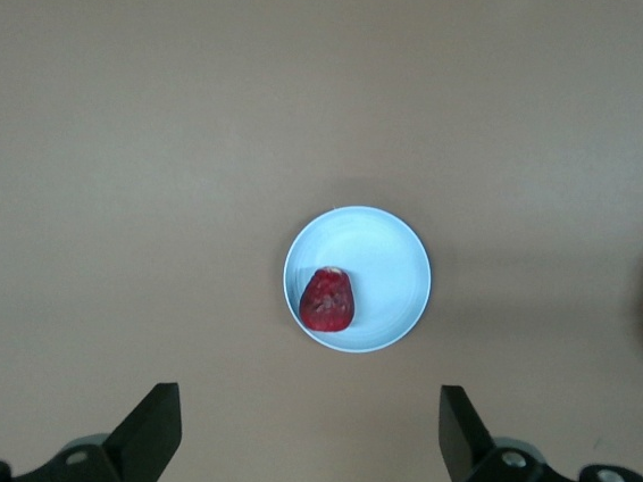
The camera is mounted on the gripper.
Q1. For my lab report, what is the width of the blue plate?
A: 97 mm
B: 200 mm
A1. B

